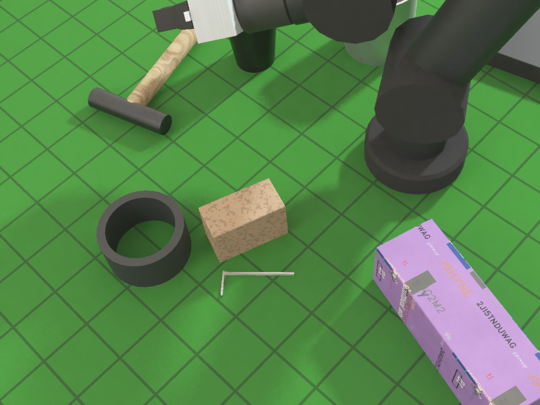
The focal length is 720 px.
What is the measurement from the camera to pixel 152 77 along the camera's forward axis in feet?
3.00

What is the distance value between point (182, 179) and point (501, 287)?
38.0cm

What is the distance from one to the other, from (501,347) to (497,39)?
0.901ft

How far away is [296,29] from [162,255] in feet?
1.32

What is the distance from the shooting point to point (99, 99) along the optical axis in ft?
2.96

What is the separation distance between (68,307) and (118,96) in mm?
281

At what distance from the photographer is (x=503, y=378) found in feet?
2.06

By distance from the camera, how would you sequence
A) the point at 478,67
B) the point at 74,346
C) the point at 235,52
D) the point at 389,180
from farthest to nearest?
the point at 235,52
the point at 389,180
the point at 74,346
the point at 478,67

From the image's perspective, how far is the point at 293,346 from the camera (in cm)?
73.0

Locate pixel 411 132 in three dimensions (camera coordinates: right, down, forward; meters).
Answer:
(0.147, -0.072, 0.742)

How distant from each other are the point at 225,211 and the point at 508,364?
31.8cm

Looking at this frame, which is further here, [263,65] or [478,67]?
[263,65]

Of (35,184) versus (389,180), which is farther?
(35,184)

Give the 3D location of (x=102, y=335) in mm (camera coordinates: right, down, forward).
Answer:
(-176, 140, 752)

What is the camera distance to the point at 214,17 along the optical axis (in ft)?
2.32

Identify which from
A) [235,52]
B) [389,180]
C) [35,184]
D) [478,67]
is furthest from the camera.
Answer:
[235,52]

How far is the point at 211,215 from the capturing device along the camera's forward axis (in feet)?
2.48

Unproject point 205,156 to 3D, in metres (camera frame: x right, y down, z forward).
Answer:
(-0.079, -0.055, 0.871)

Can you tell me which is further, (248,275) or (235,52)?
(235,52)

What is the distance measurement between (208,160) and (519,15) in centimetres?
40.2

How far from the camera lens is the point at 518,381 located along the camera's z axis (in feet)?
2.05

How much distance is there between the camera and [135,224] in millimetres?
823

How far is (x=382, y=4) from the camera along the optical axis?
0.68 m
